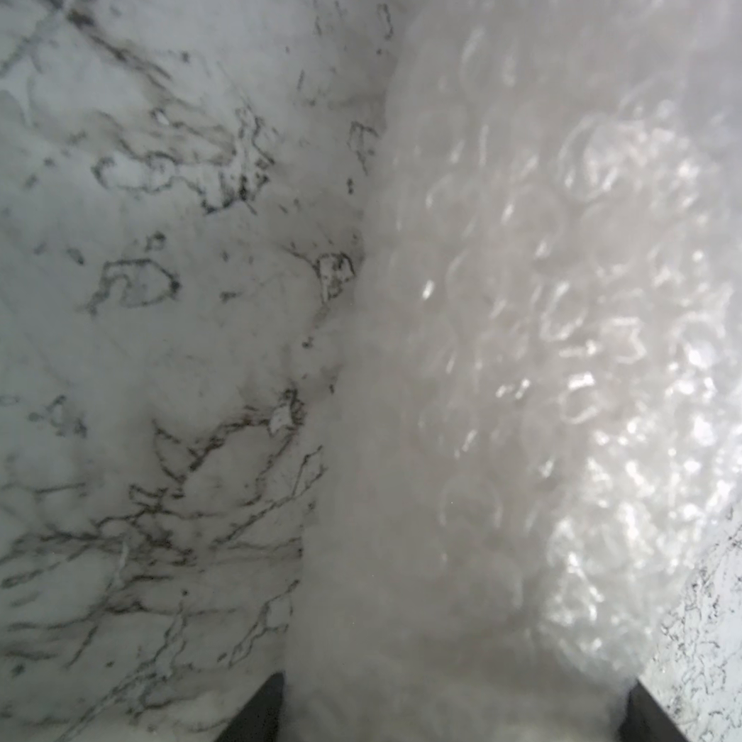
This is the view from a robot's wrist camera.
- wrist frame vert delta from the gripper axis to the bubble wrap at 644,159: Up: 9 centimeters.
- the bubble wrap at 644,159 left/right of gripper: Right.
